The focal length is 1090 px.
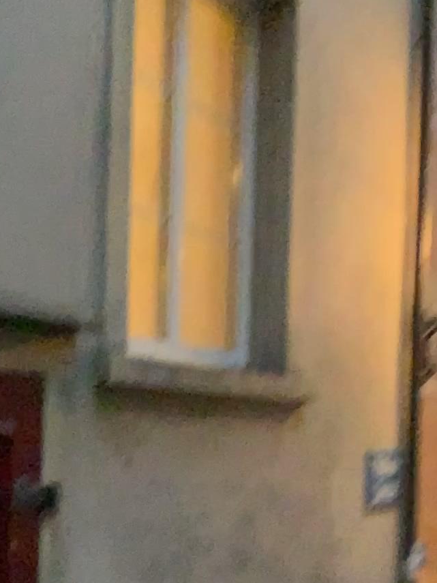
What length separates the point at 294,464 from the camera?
4.52 meters

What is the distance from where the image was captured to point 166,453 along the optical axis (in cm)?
386

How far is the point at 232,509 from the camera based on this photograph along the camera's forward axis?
414 cm

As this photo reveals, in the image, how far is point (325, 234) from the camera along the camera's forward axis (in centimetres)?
481

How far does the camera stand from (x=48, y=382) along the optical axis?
331cm

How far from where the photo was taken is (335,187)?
4.83 meters

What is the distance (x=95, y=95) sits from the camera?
3428 mm

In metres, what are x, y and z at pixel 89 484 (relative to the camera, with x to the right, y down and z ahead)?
(-0.42, 0.63, 3.48)

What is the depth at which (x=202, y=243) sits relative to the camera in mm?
4670

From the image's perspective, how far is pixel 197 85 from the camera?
183 inches
